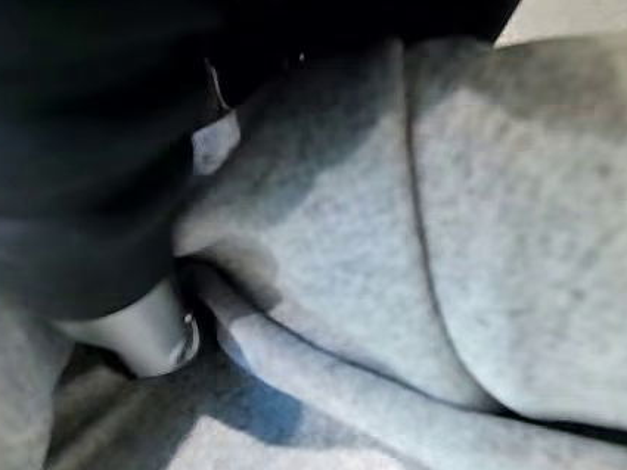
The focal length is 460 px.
In this image, the depth of the surface at (518, 131) is roughly 3 inches.
The surface at (399, 466) is at a depth of 3 inches.
As far as I can tell, the surface at (441, 114) is 3 inches from the camera.
Looking through the camera, the surface at (304, 224) is about 3 inches away.
The depth at the surface at (356, 140) is 3 inches.
Along the camera's viewing axis, the surface at (461, 280) is 3 inches out.
